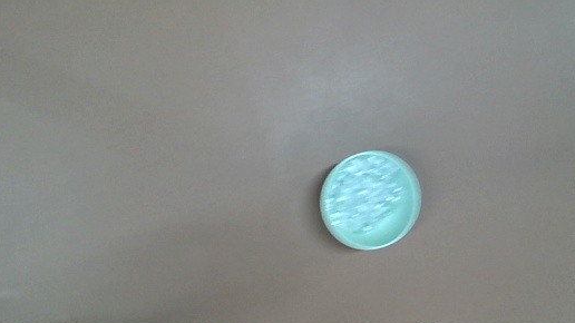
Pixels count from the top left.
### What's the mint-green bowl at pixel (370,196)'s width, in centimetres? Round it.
Close to 14cm.

